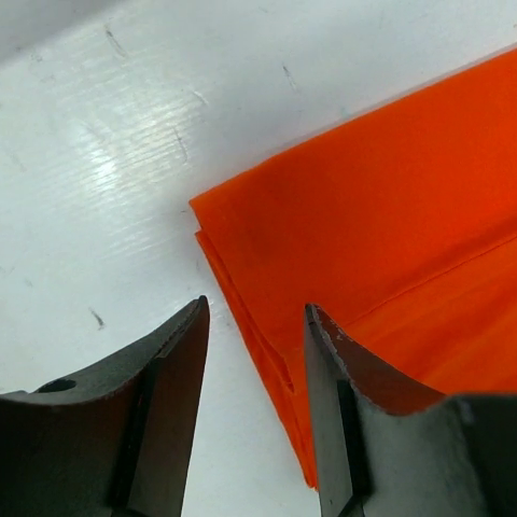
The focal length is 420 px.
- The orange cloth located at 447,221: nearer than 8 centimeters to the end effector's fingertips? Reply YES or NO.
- NO.
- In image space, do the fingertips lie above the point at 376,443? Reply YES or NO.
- YES.
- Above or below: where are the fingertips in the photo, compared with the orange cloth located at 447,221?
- Below.
